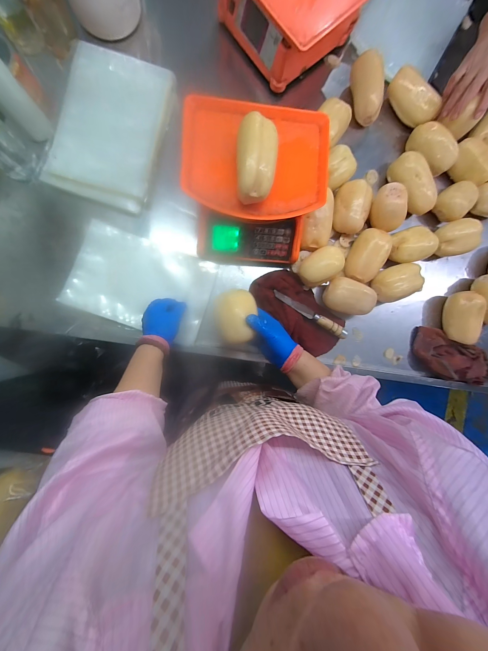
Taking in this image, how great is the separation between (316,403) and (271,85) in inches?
28.80

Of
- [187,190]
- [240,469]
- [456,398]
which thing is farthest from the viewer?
[456,398]

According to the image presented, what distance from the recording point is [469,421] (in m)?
1.439

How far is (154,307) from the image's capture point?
0.503 meters

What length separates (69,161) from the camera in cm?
51.2

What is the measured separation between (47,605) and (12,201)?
710mm

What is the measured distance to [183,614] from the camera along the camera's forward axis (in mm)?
149

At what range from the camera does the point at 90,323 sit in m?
0.517

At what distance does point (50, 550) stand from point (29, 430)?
0.510 metres

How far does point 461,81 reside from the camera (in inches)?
20.04

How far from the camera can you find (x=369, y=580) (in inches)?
5.94

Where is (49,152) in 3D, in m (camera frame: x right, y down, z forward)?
(-0.407, -0.362, 0.498)

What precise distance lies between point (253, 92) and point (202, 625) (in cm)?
93.4

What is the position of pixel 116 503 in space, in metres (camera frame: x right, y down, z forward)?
(-0.119, 0.167, 0.223)

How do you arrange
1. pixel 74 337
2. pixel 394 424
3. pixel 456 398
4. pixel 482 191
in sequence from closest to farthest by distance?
pixel 394 424
pixel 74 337
pixel 482 191
pixel 456 398

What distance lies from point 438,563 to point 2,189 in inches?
35.51

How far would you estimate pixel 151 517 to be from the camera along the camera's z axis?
0.692 ft

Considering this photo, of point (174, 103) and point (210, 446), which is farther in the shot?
point (174, 103)

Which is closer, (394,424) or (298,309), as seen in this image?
(394,424)

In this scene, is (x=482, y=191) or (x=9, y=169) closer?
(x=9, y=169)

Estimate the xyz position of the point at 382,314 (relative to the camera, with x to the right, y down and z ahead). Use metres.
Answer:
(0.361, -0.029, 0.622)

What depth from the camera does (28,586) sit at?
7.38 inches

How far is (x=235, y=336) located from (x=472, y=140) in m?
0.713
